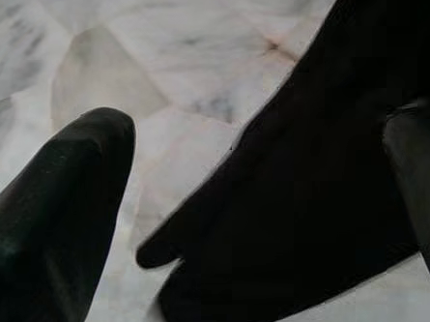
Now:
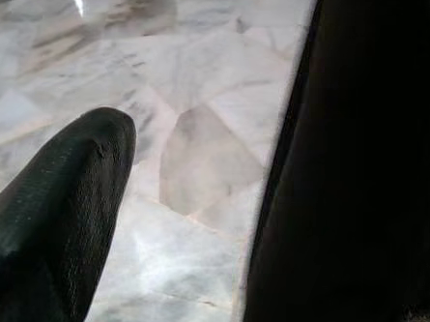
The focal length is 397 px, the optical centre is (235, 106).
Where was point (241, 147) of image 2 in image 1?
[142, 75]
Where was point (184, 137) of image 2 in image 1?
[78, 62]
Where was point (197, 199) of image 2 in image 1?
hidden
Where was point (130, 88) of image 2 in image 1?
[14, 2]
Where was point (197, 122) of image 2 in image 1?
[94, 46]
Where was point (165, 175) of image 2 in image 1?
[57, 104]
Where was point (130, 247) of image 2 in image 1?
hidden
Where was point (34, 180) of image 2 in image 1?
on the gripper
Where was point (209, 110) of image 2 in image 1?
[107, 33]
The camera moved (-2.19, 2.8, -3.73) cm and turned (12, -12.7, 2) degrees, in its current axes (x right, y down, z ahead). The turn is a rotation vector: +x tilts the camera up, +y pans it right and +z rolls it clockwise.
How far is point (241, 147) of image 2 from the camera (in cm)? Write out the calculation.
Same point in image 1: (142, 75)
Lens distortion: small
With the camera's turn undone = (142, 75) rotated by (-12, 12.7, -2) degrees = (232, 160)
Shift in y = 160 - 147 = 13 px
Pixels from centre = 160 - 106 = 54 px
Depth = (focal length · move down - pixels from centre · move ahead) / shift = (397 · 2.8 - 54 · (-3.73)) / 13 = (1111.6 - (-201.42)) / 13 = 1313.02 / 13 = 101.0 cm
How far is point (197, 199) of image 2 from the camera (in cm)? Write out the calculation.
Same point in image 1: hidden, so can't triangulate
Depth ≈ 91.0 cm
